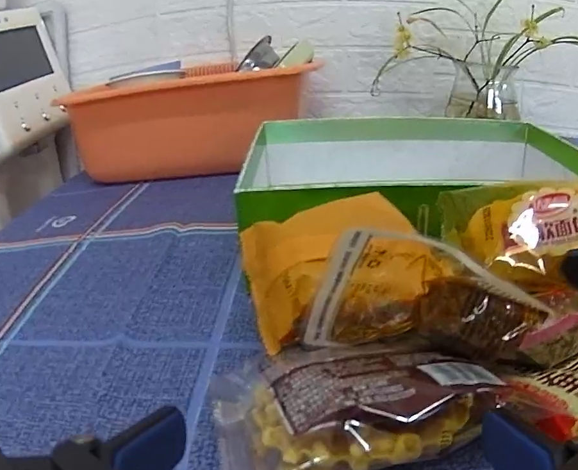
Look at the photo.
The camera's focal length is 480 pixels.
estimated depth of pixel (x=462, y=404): 15 centimeters
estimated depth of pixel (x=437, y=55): 62 centimeters
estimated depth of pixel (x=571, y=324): 18 centimeters
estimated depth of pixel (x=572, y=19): 64 centimeters
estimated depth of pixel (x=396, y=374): 16 centimeters
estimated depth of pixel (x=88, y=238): 42 centimeters
